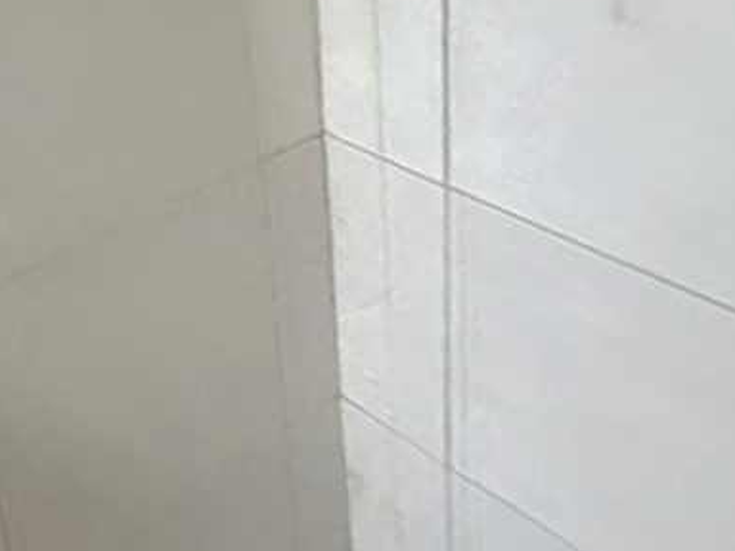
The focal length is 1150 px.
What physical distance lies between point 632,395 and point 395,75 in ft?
0.50

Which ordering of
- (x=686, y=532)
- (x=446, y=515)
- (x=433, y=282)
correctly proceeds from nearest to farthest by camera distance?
(x=686, y=532)
(x=433, y=282)
(x=446, y=515)

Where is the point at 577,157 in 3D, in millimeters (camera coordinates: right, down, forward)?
(75, -43, 424)

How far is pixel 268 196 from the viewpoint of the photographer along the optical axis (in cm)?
50.8

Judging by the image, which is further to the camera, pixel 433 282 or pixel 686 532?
pixel 433 282

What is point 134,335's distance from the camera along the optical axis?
0.49 m

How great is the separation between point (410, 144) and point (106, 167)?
4.93 inches

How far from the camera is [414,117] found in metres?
0.47

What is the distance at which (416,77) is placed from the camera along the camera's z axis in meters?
0.46

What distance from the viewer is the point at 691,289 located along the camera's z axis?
1.352 feet

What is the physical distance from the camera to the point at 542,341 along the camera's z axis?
0.48 metres

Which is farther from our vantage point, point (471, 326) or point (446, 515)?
point (446, 515)

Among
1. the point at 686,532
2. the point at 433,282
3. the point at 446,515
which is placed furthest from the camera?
the point at 446,515

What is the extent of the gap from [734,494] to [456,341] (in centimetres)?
12.9

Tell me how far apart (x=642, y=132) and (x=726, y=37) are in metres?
0.05

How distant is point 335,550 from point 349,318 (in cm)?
15.2

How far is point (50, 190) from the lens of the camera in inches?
16.72

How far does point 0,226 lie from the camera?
41.5cm

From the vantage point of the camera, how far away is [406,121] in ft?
1.55

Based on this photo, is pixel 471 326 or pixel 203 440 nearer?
pixel 471 326

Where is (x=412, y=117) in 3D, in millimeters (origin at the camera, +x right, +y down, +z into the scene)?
(18, -65, 470)

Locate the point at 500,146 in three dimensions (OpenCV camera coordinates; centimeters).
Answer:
(5.0, -5.0, 44.5)

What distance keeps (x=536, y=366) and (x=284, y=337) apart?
13.0 centimetres
